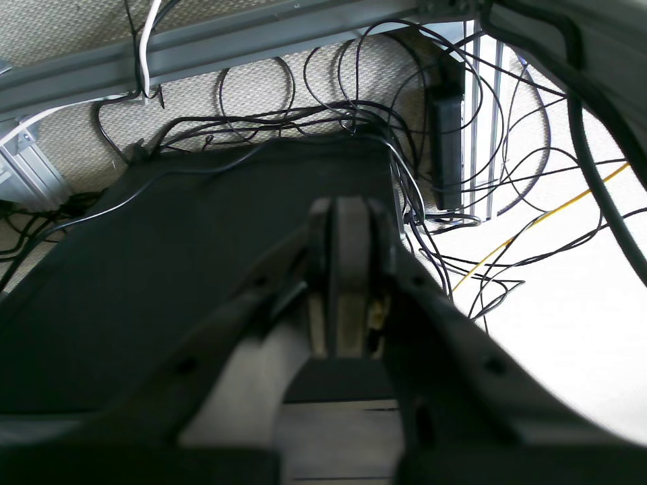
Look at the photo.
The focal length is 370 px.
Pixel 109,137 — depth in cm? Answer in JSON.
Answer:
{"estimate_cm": 70.2}
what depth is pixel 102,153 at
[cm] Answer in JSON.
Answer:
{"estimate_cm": 72.0}
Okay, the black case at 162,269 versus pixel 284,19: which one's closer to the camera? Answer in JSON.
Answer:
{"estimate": "black case at 162,269"}
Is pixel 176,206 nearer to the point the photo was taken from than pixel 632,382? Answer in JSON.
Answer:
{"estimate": true}
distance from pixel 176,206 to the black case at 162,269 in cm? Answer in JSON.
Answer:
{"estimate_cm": 13.6}
